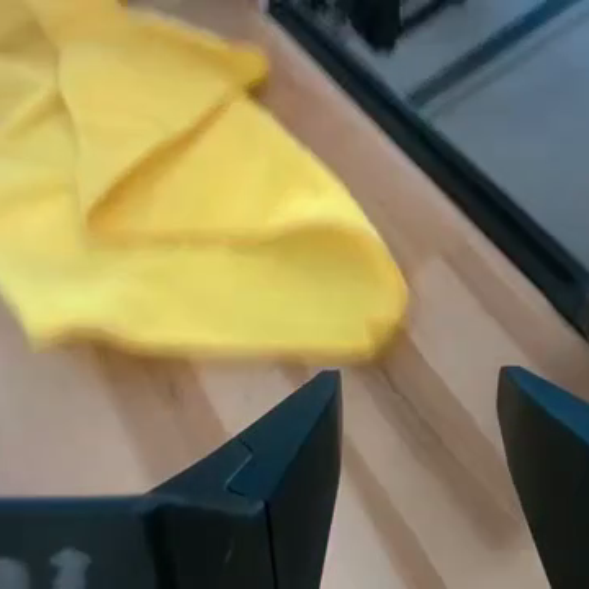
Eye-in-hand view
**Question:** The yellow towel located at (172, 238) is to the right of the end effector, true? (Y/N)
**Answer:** N

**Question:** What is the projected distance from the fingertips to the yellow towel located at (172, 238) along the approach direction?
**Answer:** 0.174m

